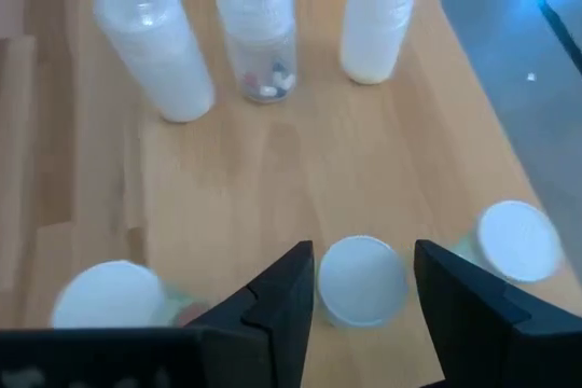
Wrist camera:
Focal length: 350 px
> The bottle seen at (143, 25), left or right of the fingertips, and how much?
It's 8.5 centimeters left.
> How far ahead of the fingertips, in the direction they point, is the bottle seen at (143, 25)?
About 5.1 centimeters along the axis.
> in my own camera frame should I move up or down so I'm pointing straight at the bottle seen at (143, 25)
It has to go up to point at the bottle seen at (143, 25).
